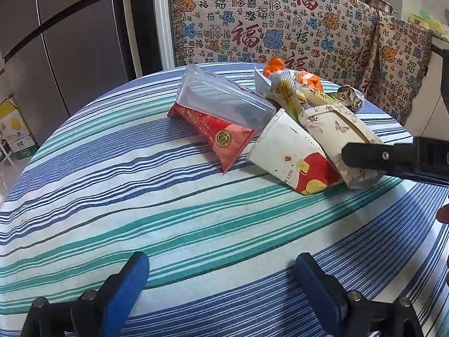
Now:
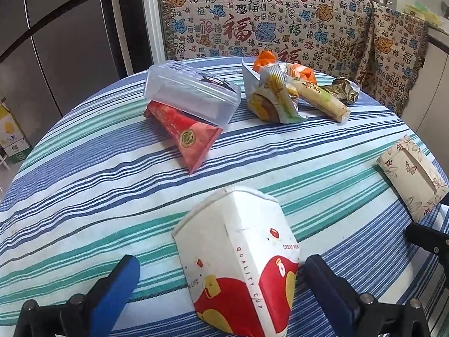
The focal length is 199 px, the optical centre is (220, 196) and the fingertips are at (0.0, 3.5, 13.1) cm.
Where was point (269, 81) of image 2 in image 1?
[280, 86]
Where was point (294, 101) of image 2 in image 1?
[303, 106]
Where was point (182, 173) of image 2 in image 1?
[198, 169]
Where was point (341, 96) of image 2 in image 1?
[346, 103]
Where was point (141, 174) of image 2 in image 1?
[157, 168]
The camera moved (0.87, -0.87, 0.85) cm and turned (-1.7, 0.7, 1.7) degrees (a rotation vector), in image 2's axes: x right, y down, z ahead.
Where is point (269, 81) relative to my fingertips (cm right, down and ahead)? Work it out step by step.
Match in image 1: (280, 86)
Lens distortion: too large to triangulate
Estimated depth ≈ 15.3 cm
Right of the camera ≈ 4.4 cm
Down from the camera ≈ -10.3 cm
Offset = (right, down, depth) - fingertips = (4.4, -10.3, 15.3) - (0.0, 3.5, 13.1) = (4.4, -13.8, 2.2) cm
Between the fingers? no
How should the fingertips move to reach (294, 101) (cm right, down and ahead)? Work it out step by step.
Match in image 1: (303, 106)
Lens distortion: too large to triangulate
Estimated depth ≈ 16.8 cm
Right of the camera ≈ 7.2 cm
Down from the camera ≈ -9.3 cm
Offset = (right, down, depth) - fingertips = (7.2, -9.3, 16.8) - (0.0, 3.5, 13.1) = (7.2, -12.8, 3.7) cm
Between the fingers? no
